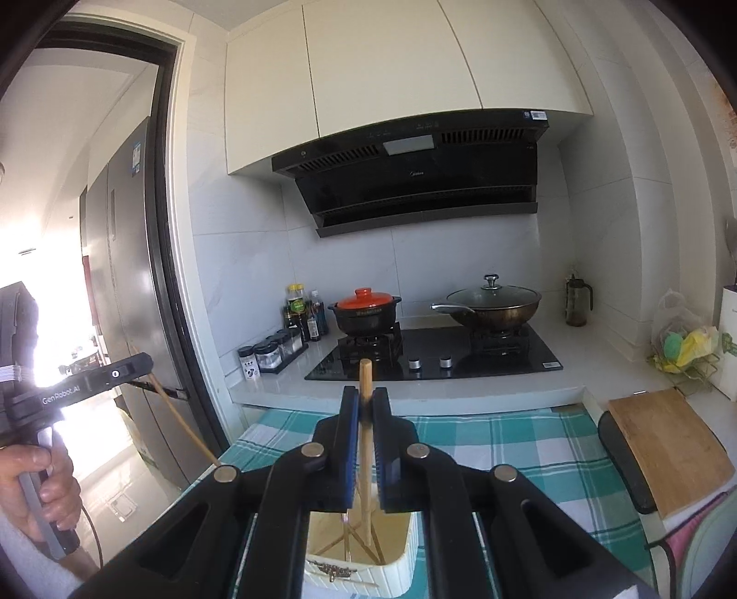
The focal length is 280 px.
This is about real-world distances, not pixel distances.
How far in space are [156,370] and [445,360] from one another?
1044 millimetres

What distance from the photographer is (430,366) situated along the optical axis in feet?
2.593

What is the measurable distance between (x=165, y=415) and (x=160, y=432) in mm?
225

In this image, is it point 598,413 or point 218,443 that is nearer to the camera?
point 598,413

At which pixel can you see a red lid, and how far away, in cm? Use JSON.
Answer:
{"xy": [366, 300], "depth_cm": 91.2}

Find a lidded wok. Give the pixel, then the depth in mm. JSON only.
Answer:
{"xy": [493, 304], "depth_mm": 722}

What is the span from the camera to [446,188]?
2.924 feet

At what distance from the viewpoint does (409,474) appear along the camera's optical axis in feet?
0.235

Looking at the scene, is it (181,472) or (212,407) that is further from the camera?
(181,472)

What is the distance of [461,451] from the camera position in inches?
20.03

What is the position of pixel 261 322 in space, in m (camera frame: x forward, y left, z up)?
(1.040, 0.390, -0.016)

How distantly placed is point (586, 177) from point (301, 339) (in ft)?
4.133

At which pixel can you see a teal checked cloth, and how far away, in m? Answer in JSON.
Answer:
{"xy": [507, 442], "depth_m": 0.495}

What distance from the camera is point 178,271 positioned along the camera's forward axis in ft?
2.246

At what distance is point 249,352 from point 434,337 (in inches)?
25.20

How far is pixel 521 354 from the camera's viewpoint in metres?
0.739

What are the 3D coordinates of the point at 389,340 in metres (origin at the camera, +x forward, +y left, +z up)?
(0.929, -0.088, -0.073)

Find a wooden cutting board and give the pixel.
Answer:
(668,447)

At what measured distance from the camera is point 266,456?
58.2cm

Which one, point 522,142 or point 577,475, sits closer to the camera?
point 577,475

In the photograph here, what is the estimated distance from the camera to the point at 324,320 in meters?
1.262
